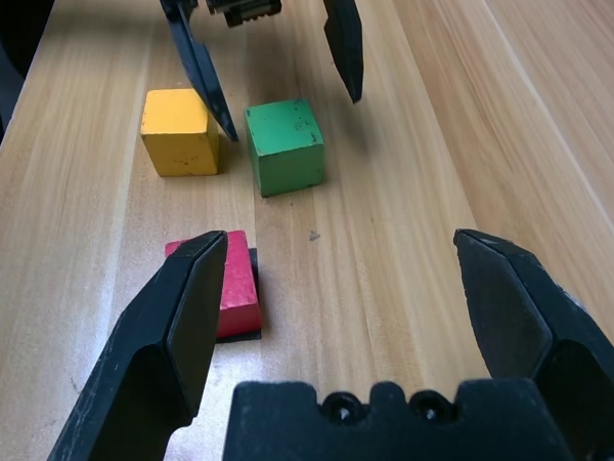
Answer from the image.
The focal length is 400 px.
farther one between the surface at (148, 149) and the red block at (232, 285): The surface at (148, 149).
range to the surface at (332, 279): 232 millimetres.
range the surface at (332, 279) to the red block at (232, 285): 65 millimetres.
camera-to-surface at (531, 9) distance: 390 millimetres.
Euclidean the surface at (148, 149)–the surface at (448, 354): 209 millimetres.
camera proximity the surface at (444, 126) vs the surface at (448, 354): The surface at (448, 354).
